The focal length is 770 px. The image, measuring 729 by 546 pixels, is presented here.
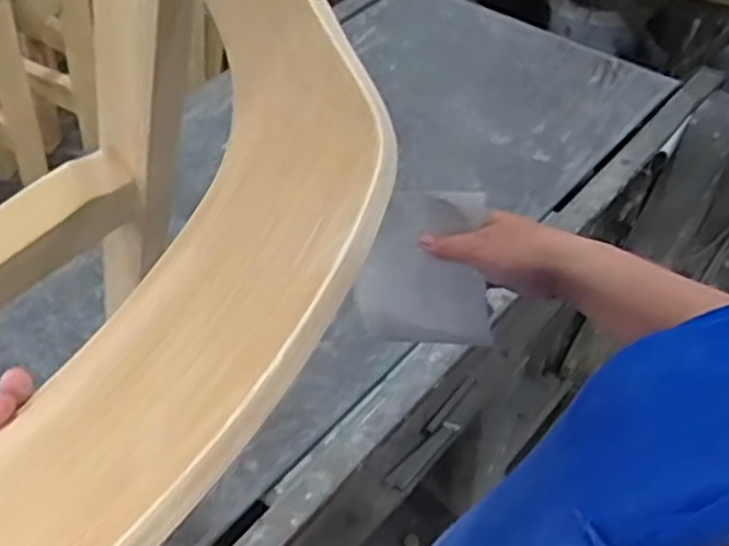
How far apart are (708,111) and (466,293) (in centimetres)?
89.5

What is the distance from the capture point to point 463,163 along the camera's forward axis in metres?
1.231

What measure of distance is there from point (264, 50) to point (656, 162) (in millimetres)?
1012

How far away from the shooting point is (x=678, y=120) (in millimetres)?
1295

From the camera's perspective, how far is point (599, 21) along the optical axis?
2.046m

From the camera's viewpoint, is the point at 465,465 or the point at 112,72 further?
the point at 465,465

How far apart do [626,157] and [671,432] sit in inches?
39.65

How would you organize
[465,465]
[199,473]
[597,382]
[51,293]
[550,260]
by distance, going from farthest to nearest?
1. [465,465]
2. [51,293]
3. [550,260]
4. [597,382]
5. [199,473]

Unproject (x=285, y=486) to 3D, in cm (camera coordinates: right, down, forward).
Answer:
(-9.0, 24.3, 87.3)

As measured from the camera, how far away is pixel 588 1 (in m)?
2.027

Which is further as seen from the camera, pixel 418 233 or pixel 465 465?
pixel 465 465

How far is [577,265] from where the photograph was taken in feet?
1.760

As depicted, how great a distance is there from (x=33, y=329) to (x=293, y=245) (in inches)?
32.97

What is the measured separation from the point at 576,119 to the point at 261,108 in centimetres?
97.4

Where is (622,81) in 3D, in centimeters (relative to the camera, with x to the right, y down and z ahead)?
(45.4, -33.7, 135.2)

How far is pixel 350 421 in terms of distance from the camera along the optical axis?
91.7 centimetres

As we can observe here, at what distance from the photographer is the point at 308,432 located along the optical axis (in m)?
0.880

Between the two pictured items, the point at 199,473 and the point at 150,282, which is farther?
the point at 150,282

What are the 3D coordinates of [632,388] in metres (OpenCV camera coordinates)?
(0.115, 0.050, 0.329)

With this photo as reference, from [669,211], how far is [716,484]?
1186 mm

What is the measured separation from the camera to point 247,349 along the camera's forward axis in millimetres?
264

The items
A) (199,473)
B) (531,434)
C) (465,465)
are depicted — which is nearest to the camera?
(199,473)

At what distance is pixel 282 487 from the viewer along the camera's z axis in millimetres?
872
